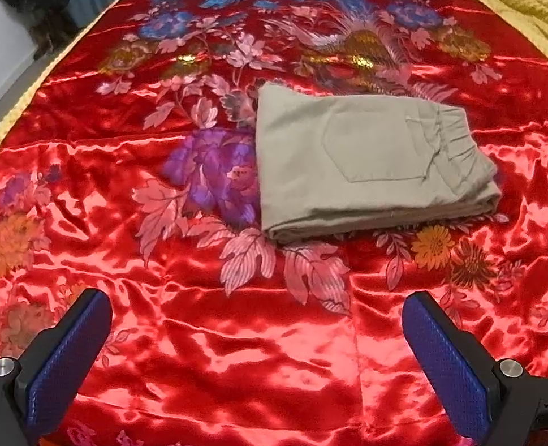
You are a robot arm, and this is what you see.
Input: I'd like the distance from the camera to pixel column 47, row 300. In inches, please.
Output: 13.1
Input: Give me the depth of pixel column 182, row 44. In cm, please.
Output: 65.1
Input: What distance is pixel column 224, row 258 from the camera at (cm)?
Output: 36.2
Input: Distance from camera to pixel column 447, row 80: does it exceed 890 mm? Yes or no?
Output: No.
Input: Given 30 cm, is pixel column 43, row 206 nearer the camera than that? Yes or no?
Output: No.
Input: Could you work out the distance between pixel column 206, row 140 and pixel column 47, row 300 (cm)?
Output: 29.9
